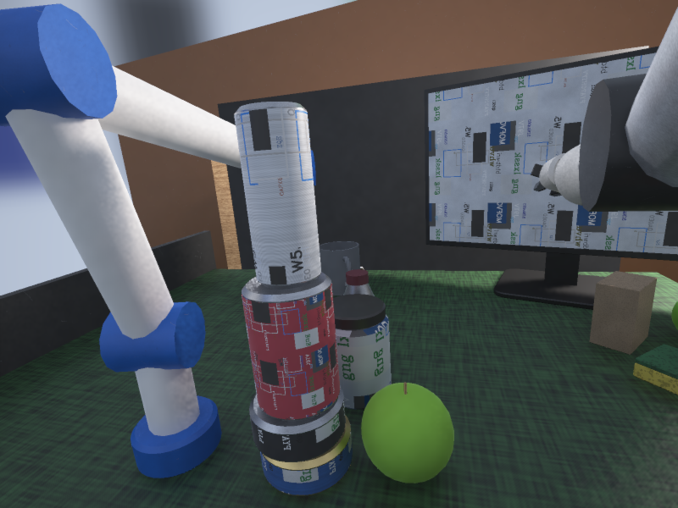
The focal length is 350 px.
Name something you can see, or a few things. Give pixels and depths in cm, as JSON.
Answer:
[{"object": "jar", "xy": [362, 347], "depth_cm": 37.1}, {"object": "box", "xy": [622, 311], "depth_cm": 45.7}, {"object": "can", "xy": [292, 348], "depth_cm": 26.5}, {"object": "mug", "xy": [339, 262], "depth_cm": 72.8}]

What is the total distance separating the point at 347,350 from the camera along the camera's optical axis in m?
0.37

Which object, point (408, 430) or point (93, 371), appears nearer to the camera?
point (408, 430)

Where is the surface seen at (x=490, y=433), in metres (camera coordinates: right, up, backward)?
(0.151, -0.179, -0.349)

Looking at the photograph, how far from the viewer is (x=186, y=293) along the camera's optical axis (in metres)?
0.83

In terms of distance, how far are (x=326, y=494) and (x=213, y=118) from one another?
36.6 centimetres

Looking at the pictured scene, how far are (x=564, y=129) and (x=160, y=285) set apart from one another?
2.241ft

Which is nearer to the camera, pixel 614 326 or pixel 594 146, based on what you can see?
pixel 594 146

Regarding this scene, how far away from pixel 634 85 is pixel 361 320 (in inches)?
11.19

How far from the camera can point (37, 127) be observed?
0.689 ft

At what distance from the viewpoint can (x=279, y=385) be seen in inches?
10.77

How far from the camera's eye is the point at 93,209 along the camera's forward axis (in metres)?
0.24

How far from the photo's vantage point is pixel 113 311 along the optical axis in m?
0.29

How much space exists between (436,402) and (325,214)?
2.733 feet

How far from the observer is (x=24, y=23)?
0.18 m

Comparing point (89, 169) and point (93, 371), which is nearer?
point (89, 169)

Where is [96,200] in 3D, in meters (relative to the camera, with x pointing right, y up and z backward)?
(-0.166, 0.037, -0.240)

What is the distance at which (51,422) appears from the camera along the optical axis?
0.41 metres
